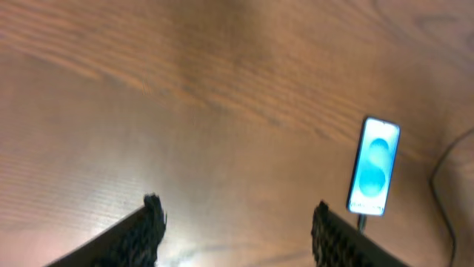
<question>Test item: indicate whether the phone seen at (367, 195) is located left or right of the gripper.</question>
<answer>Right</answer>
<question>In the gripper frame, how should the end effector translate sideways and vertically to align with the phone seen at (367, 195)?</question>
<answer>Right by 21.7 cm, down by 19.8 cm</answer>
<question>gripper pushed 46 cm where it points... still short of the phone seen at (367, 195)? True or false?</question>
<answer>False</answer>
